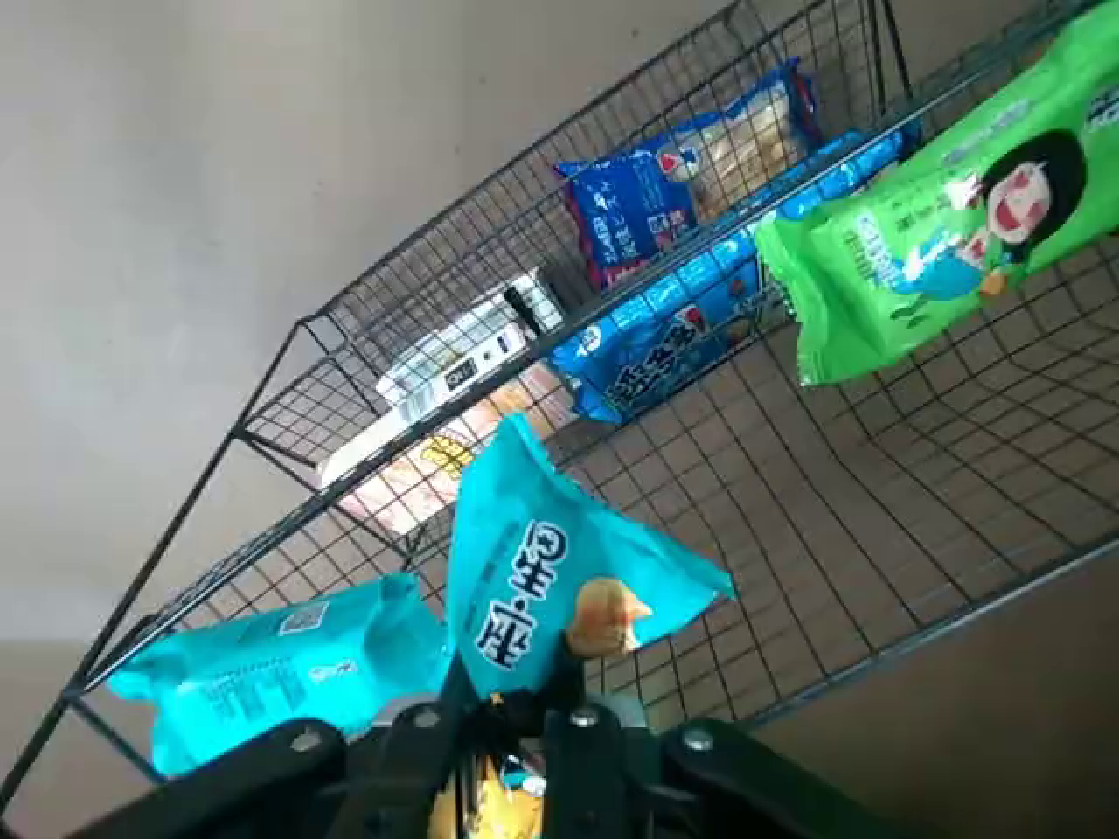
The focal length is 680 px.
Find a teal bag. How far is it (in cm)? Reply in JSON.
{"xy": [549, 563], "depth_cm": 12.7}
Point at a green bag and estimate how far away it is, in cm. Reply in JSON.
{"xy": [1011, 191], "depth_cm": 17.6}
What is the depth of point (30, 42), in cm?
52.8
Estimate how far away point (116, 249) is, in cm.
57.3
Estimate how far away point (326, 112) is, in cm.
53.3
